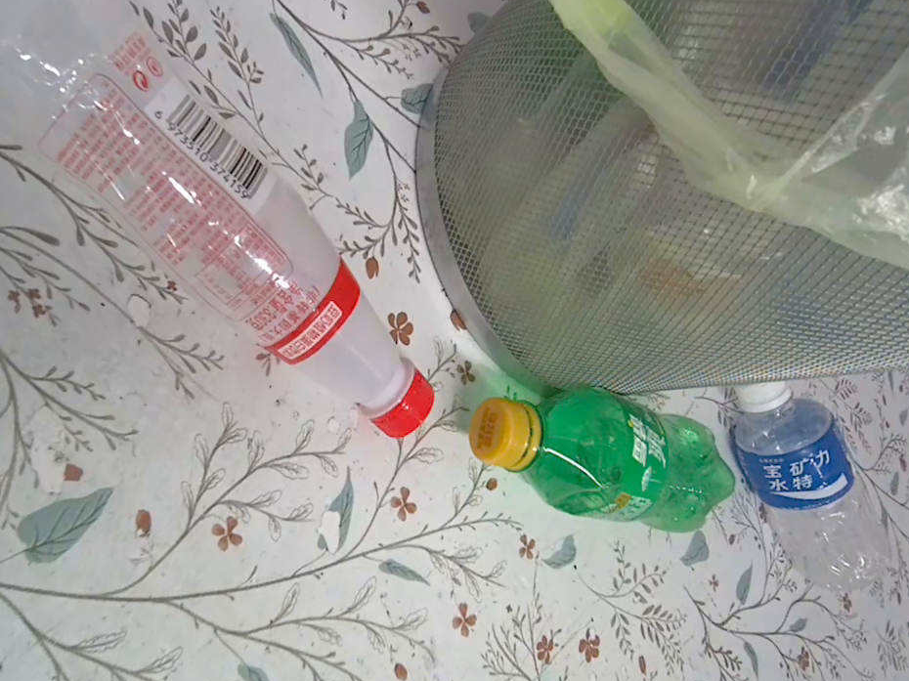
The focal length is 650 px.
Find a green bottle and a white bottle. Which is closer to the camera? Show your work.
Green bottle: at (617, 459), depth ≈ 31.1 cm
White bottle: at (63, 68), depth ≈ 19.0 cm
Comparison: 19.0 < 31.1
Closer to the camera: white bottle
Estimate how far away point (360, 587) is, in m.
0.285
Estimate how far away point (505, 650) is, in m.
0.323
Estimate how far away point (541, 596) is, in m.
0.343
